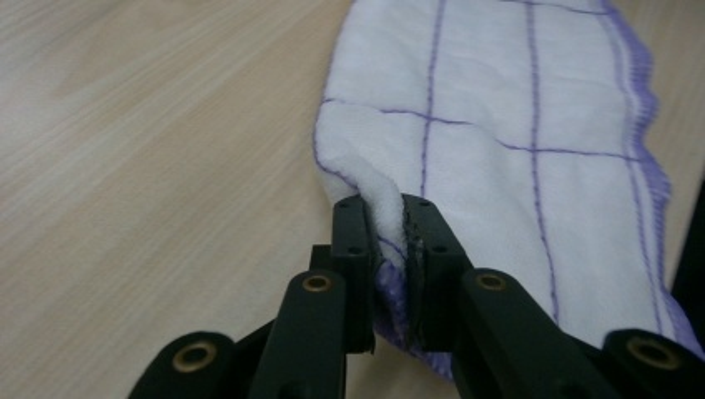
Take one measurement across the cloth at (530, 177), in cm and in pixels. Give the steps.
Real span ≈ 12.7 cm
Opposite edges: (321, 177), (665, 177)
Span in pixels = 665 - 321 = 344 px
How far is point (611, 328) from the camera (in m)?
0.096
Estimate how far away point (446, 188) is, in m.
0.121
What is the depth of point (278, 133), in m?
0.149
